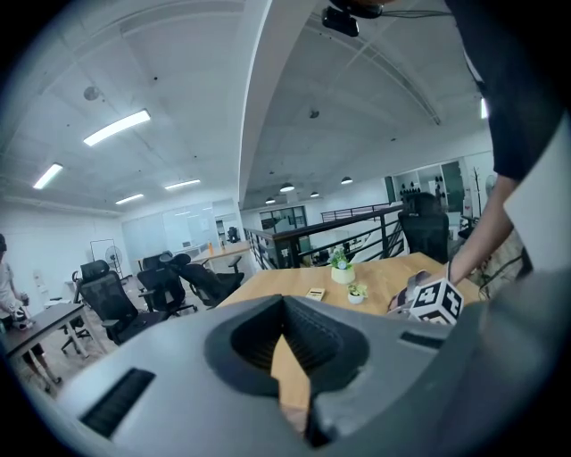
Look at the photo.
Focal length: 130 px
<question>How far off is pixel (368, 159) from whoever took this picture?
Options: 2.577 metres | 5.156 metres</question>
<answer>5.156 metres</answer>
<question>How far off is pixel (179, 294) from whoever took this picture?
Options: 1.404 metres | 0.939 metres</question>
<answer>1.404 metres</answer>
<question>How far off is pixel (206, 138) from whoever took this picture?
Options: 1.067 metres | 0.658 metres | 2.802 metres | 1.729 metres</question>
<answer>2.802 metres</answer>
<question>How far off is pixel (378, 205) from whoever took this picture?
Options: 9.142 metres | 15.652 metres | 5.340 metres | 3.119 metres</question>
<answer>5.340 metres</answer>
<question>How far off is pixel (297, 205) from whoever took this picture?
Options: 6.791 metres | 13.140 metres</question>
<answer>6.791 metres</answer>
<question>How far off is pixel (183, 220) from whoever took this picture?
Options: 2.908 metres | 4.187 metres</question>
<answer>4.187 metres</answer>
